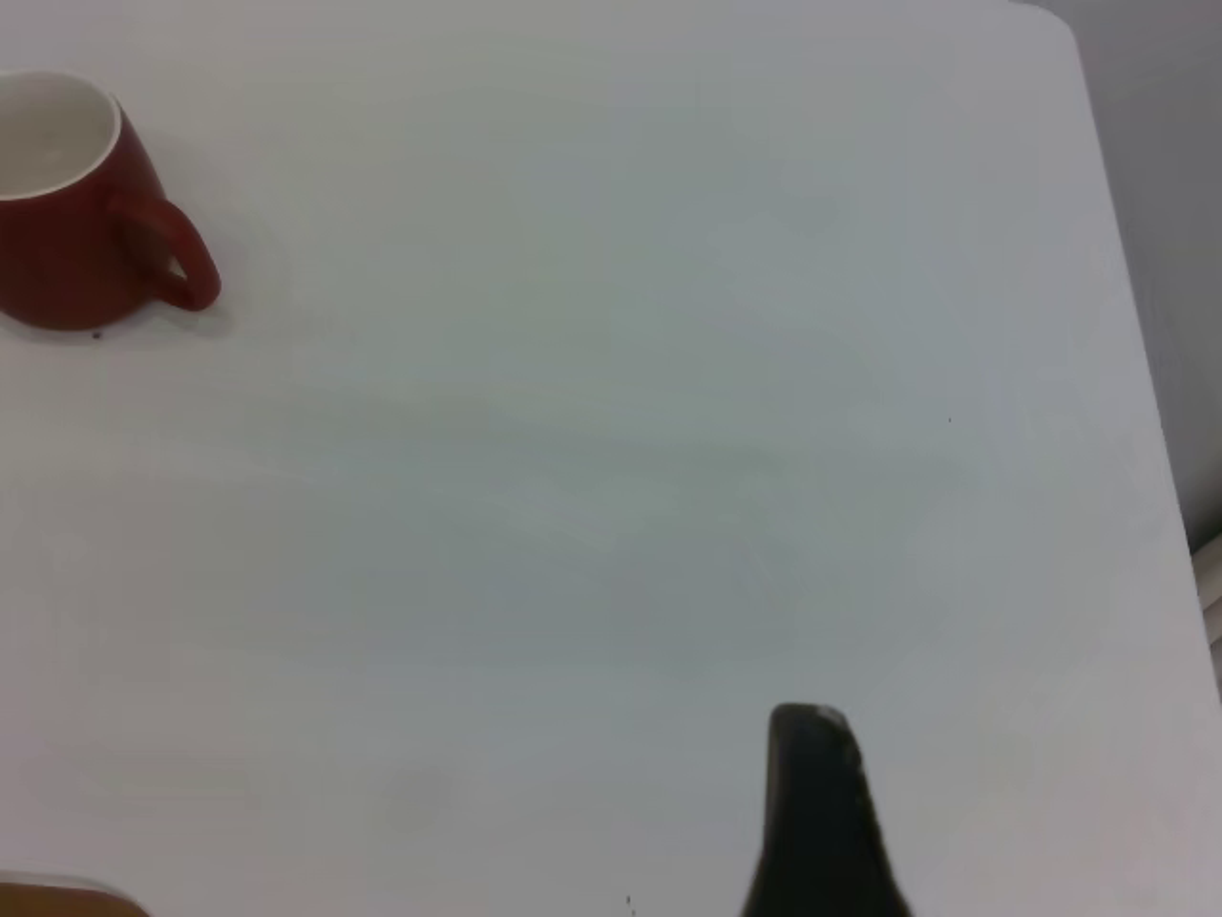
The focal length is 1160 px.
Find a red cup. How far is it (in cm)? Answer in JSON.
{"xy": [79, 211], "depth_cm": 48.4}
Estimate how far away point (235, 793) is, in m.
0.450
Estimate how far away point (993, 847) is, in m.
0.460
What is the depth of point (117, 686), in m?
0.468
